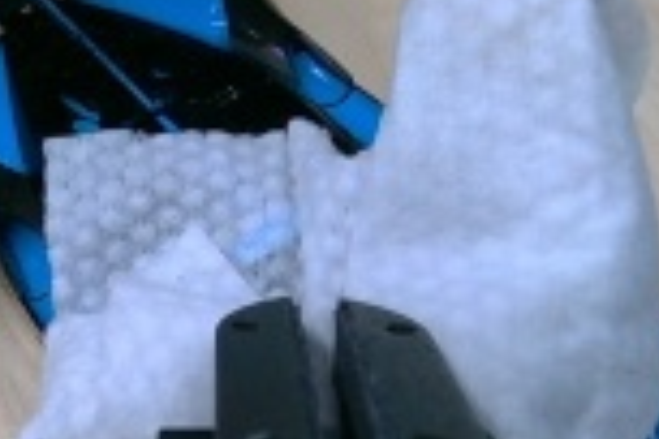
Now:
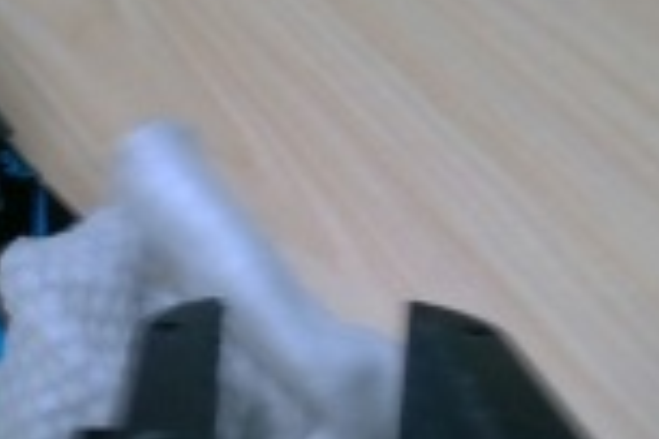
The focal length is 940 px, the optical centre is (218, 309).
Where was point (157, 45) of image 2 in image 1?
out of view
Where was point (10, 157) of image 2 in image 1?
moved
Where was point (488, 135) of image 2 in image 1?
out of view
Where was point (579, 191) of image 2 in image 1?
out of view
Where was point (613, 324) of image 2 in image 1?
out of view
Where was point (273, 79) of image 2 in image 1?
out of view
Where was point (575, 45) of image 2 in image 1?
out of view
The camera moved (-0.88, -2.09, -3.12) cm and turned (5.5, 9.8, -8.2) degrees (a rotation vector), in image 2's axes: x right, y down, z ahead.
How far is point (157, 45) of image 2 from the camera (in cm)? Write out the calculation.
Same point in image 1: out of view, so can't triangulate
Depth by eye ≈ 27.9 cm
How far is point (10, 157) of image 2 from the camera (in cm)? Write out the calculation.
Same point in image 1: it moved, so can't triangulate
Depth by eye ≈ 17.0 cm
